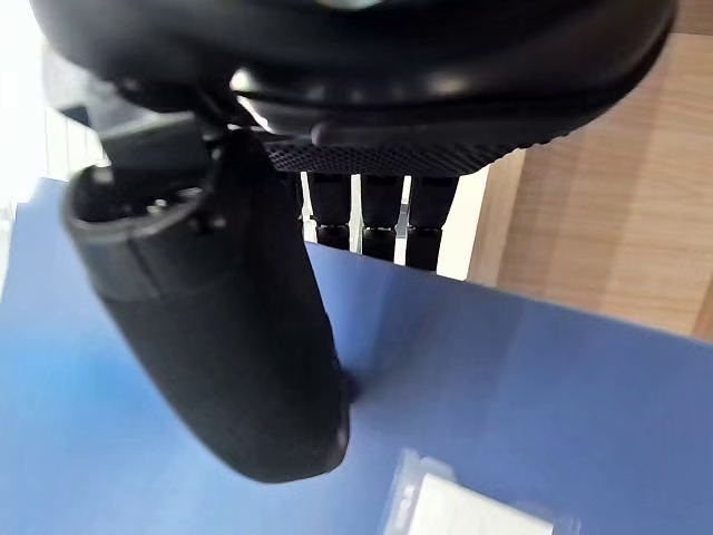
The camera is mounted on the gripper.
- Straight-line distance, pixel <706, 518> to pixel <128, 260>? I need it in mm.
- 168 mm
- What depth does the camera see pixel <403, 478> at? I need it in mm.
- 99 mm
- Please report the distance between the lens and pixel <342, 438>. I need it in mm.
- 86 mm
- Which is further into the scene, pixel <403, 331> or pixel <128, 260>?
- pixel <403, 331>
- Is the gap between the camera and pixel <706, 518> smaller than 40 mm?
- no
- Work out how far pixel <431, 299> is from the camera's viewpoint. I need it in mm.
- 105 mm
- How far is pixel <403, 331> away from pixel <530, 302>? I need it in mm.
- 37 mm
